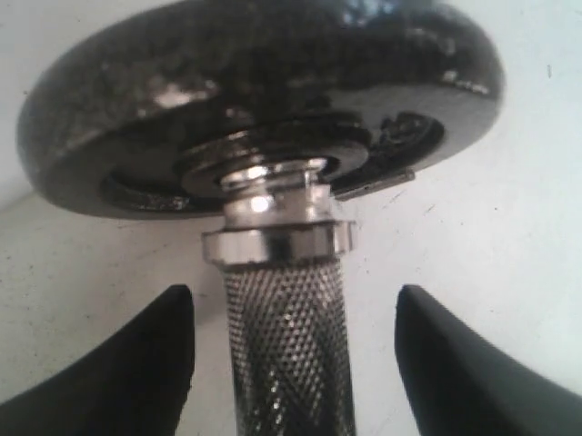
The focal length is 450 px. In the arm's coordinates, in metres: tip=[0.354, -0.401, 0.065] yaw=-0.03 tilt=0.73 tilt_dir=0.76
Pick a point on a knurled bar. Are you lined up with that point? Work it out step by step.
Knurled bar: at (286, 344)
Going straight down, the gripper lands at: (252, 308)
Gap right in the image ≈ -0.022 m (measured parallel to the ground, though from here the point appears right of the landing spot)
Gap up in the image ≈ -0.001 m
Image right, in the arm's axes = (cos(yaw), sin(yaw)) = (cos(-0.03), sin(-0.03)) = (1.000, -0.030)
Image up, in the arm's axes = (-sin(yaw), cos(yaw)) = (0.030, 1.000)
Move = gap right × image right + gap up × image up = -0.022 × (1.000, -0.030) + (-0.001) × (0.030, 1.000) = (-0.022, 0.000) m
Target = tip + move = (0.354, -0.401) + (-0.022, 0.000) = (0.332, -0.401) m
Distance to move = √((-0.022)² + 0.000²) = 0.022 m
Lined up (within 0.02 m)? 0.022 ≥ 0.02, so no
